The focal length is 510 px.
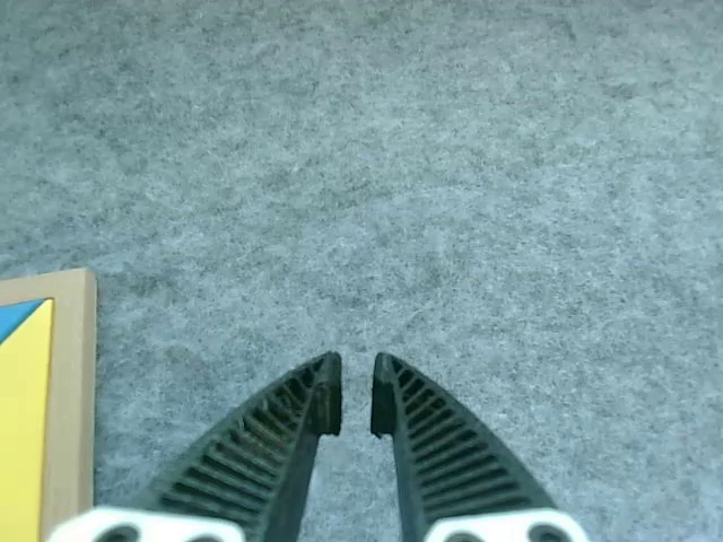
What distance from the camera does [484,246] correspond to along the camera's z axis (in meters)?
0.189

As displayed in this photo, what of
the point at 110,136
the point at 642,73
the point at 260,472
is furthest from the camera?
the point at 642,73

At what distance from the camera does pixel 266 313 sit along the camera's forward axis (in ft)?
0.579

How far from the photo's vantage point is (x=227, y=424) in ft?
0.318

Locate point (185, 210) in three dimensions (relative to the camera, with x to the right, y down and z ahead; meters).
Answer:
(-0.071, -0.023, 0.194)

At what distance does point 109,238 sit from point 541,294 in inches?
6.23

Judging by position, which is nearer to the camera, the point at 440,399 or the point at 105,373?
the point at 440,399

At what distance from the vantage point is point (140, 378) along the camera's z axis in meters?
0.166

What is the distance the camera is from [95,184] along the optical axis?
19.8 cm

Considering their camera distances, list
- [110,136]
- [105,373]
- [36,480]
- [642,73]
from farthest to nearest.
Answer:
[642,73], [110,136], [105,373], [36,480]

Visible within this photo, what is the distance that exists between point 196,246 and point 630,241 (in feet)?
0.529

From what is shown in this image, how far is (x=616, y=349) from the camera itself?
173 millimetres

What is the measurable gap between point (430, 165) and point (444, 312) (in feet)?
0.208

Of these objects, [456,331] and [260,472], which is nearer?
[260,472]

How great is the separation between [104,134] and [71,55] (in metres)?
0.051

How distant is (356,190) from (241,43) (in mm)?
95

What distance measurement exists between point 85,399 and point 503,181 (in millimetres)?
166

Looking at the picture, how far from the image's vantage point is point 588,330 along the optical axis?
176 millimetres

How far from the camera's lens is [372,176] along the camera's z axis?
20.2 cm

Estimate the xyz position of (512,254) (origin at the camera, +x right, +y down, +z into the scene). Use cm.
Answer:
(5.1, -0.6, 18.8)

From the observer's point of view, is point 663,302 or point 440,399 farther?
point 663,302

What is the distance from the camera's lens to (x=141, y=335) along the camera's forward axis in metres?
0.172

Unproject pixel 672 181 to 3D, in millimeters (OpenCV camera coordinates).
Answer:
(119, -36, 203)
